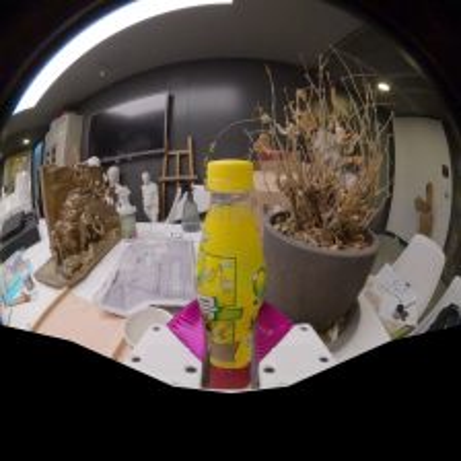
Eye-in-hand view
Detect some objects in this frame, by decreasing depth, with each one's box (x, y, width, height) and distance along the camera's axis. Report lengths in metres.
1. wooden easel: [158, 136, 40, 84], 2.169 m
2. white figurine: [142, 171, 16, 51], 2.044 m
3. black television: [88, 93, 81, 70], 1.930 m
4. white figurine: [86, 156, 15, 11], 1.906 m
5. grey glass bottle: [181, 193, 19, 40], 0.774 m
6. white figurine: [117, 185, 19, 31], 0.625 m
7. white bowl: [123, 307, 50, 39], 0.234 m

